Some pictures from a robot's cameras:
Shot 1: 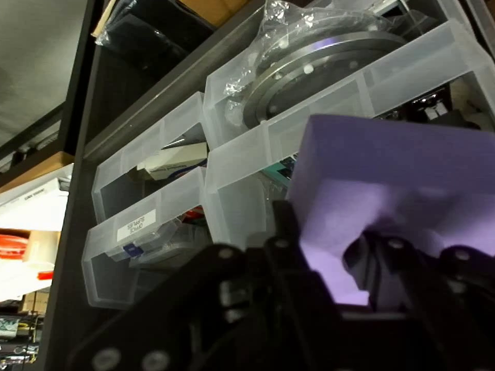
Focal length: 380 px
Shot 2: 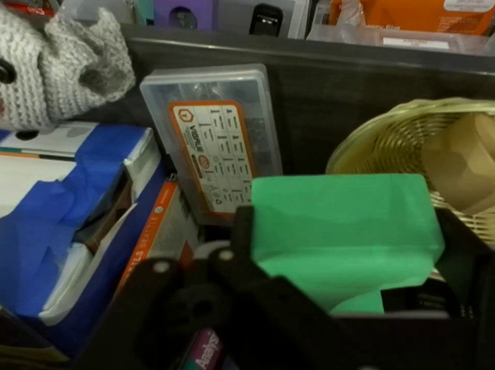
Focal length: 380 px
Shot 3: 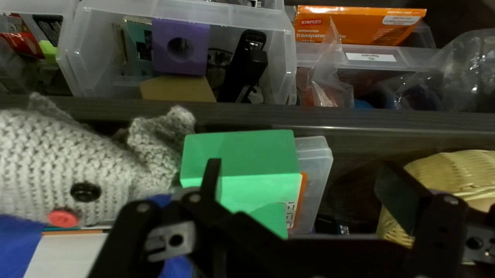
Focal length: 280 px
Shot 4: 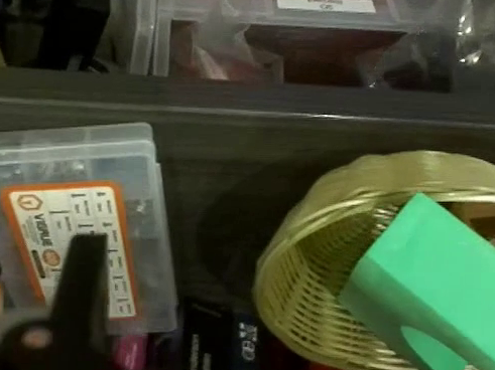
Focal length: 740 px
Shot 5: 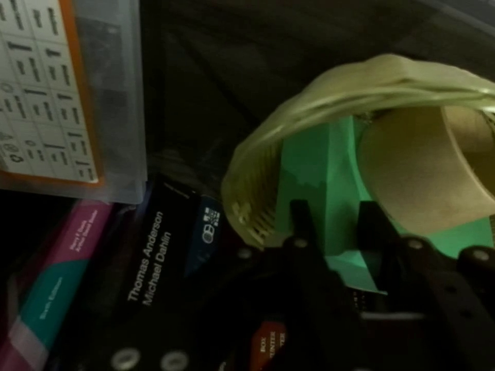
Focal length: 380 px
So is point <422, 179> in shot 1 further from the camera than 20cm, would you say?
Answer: No.
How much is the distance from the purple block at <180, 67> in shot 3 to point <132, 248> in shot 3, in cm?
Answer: Best guess: 36.1cm.
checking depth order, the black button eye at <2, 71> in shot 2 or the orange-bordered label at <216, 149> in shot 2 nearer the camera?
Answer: That would be the black button eye.
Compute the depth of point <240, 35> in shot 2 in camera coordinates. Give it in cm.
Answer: Looks like 29.8cm.
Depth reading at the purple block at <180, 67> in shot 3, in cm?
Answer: Somewhere near 41.3cm.
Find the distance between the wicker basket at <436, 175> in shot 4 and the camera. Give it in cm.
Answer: I'd estimate 36.2cm.
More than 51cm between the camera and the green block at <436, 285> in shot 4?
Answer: No.
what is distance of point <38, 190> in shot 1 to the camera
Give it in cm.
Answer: About 88.6cm.
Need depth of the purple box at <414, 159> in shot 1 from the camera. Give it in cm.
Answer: 13.0cm or so.
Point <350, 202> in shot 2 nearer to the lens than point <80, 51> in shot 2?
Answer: Yes.
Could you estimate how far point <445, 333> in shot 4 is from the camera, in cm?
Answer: I'd estimate 30.9cm.
